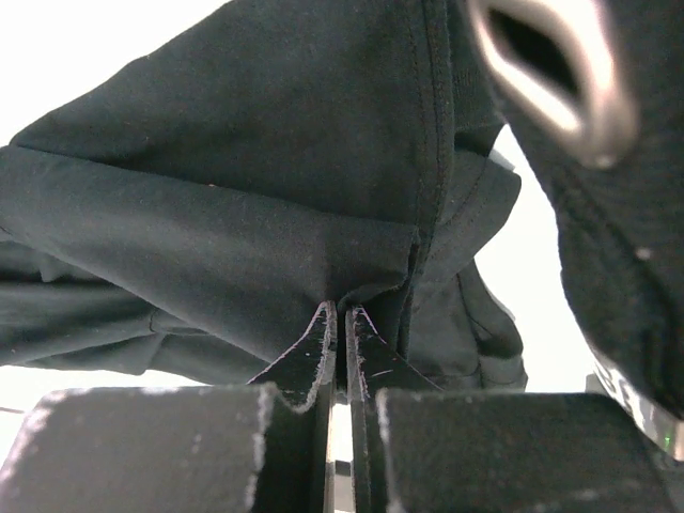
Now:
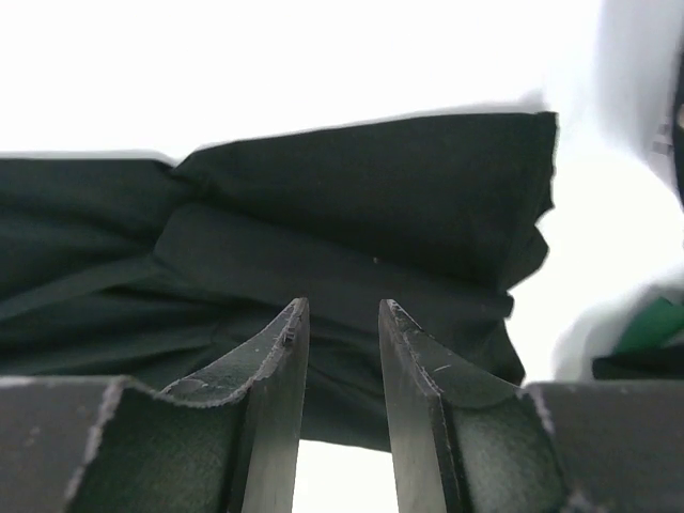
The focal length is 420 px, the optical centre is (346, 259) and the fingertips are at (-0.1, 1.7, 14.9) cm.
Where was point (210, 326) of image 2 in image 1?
[145, 318]
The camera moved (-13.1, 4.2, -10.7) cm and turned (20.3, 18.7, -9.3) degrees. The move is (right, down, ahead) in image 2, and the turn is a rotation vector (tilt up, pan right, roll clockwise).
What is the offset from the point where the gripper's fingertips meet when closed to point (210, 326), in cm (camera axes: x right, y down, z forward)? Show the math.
Same point in image 1: (145, 318)
Lens distortion: small
With the camera's turn undone = (145, 318) rotated by (-20.3, -18.7, 9.3) degrees = (-136, 464)
Disparity in x = -136 − 210 = -346 px
Pixels from centre = -136 − 346 = -482 px
Depth = (focal length × move right − pixels from centre × move ahead) / disparity = (420 × (-13.1) − (-482) × (-10.7)) / (-346) = (-5502 − 5157.4) / (-346) = -10659.4 / (-346) = 30.8 cm
Right of the camera = (x − centre x) × depth / focal length = (210 − 346) × 30.8 / 420 = -10.0 cm
Down from the camera = (y − centre y) × depth / focal length = (326 − 259) × 30.8 / 420 = 4.9 cm
From the fingertips = (right, down, depth) − fingertips = (-10.0, 4.9, 30.8) − (-0.1, 1.7, 14.9) = (-9.9, 3.2, 15.9) cm
Would closing now pinch that exact spot? no
